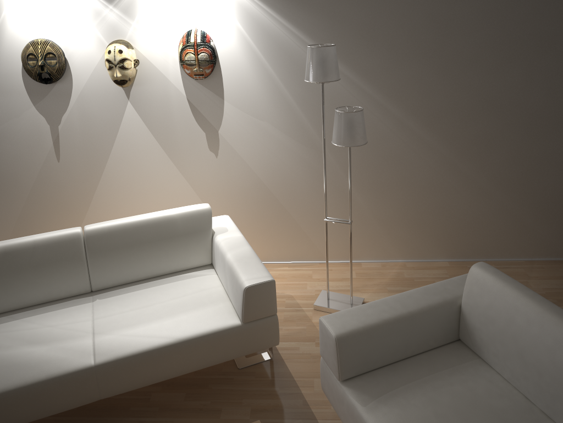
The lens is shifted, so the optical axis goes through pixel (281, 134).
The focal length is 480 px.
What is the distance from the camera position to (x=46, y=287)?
2.60m

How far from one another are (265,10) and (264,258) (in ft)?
6.00

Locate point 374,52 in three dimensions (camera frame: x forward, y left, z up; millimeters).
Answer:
(3215, -622, 548)

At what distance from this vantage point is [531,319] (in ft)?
6.04

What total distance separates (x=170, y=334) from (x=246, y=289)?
1.37 ft

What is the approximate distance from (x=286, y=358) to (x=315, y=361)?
6.5 inches

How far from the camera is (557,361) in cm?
172

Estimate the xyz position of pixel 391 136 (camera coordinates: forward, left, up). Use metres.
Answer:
(3.36, -0.77, -0.01)

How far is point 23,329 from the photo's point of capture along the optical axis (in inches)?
94.3

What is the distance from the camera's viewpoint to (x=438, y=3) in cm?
311

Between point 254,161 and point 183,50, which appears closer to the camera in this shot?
point 183,50

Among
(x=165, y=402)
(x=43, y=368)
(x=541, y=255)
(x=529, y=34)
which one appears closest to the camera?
(x=43, y=368)

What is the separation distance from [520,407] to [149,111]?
2.72 meters

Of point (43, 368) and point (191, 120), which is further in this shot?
point (191, 120)

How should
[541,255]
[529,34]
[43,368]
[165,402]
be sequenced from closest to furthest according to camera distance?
[43,368] < [165,402] < [529,34] < [541,255]

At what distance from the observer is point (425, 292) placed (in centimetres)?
222

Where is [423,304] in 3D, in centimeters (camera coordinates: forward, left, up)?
(214, -63, -75)

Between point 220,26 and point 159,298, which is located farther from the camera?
point 220,26

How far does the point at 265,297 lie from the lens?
2.40 meters

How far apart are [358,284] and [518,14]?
6.82 ft

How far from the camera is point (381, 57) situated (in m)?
3.22

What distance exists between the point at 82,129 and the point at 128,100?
42 cm

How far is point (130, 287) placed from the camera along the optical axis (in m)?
2.72
